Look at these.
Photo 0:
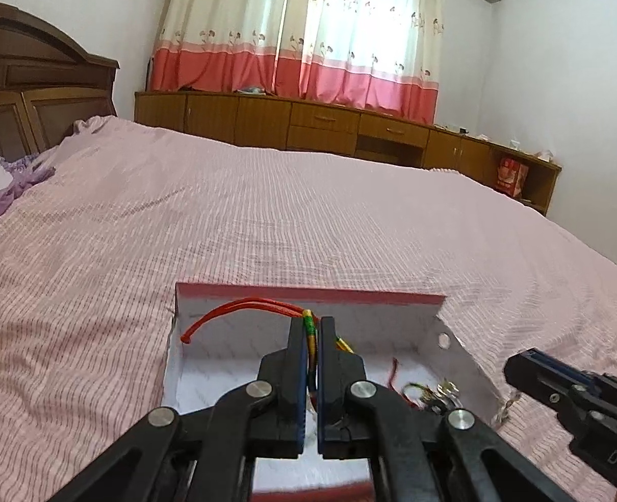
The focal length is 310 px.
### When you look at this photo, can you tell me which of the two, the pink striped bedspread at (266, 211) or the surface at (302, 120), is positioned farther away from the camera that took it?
the surface at (302, 120)

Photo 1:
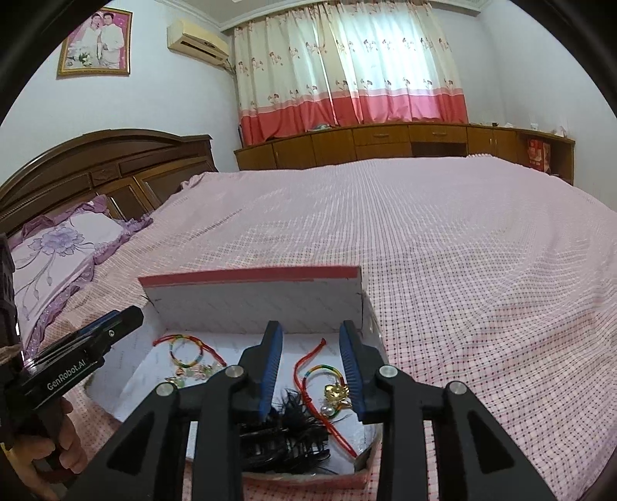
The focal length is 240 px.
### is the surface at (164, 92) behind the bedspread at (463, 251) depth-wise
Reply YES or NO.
YES

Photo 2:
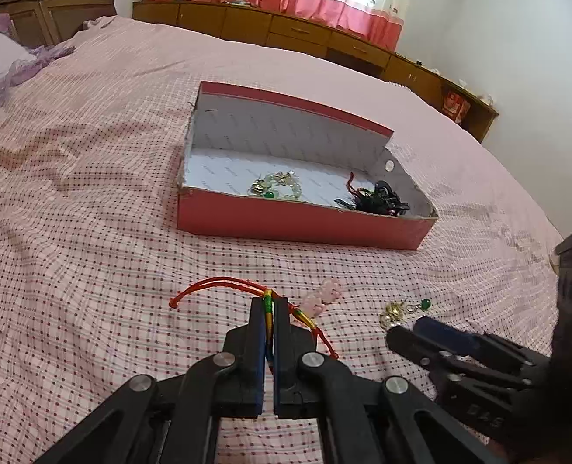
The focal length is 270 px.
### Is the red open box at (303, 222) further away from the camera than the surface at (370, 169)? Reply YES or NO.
NO

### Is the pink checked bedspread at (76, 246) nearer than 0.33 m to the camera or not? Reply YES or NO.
YES

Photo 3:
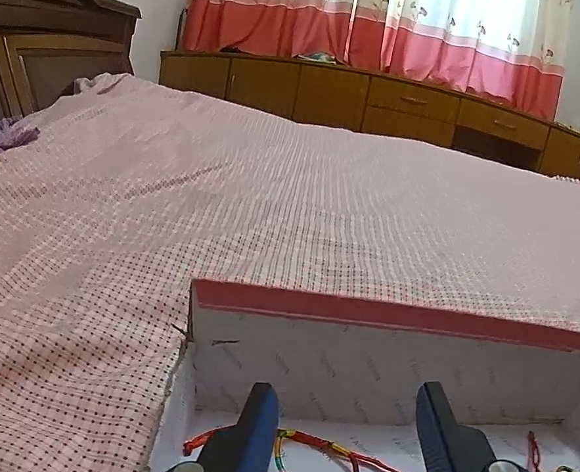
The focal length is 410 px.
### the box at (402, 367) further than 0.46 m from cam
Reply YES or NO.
NO

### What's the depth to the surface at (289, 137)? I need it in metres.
approx. 0.94 m

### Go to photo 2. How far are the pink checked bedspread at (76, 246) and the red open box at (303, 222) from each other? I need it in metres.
approx. 0.18 m

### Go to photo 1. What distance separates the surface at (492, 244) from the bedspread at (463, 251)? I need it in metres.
approx. 0.06 m

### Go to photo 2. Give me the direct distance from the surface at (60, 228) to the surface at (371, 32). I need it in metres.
approx. 2.85 m

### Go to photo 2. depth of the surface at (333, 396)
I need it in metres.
approx. 0.06 m

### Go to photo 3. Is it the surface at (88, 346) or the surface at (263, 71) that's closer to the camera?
the surface at (88, 346)

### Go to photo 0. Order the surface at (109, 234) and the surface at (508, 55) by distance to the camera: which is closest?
the surface at (109, 234)

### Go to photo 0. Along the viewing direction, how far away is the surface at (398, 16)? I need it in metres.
approx. 2.05 m

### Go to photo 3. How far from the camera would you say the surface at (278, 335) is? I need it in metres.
approx. 0.20 m

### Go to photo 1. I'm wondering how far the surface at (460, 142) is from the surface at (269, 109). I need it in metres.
approx. 1.87 m

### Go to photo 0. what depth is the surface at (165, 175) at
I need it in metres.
approx. 0.74 m

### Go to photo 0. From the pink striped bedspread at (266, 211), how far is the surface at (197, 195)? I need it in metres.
approx. 0.17 m

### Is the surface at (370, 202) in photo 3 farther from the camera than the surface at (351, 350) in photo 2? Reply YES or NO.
YES

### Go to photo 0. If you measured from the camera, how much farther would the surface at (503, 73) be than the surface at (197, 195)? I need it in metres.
approx. 1.48 m

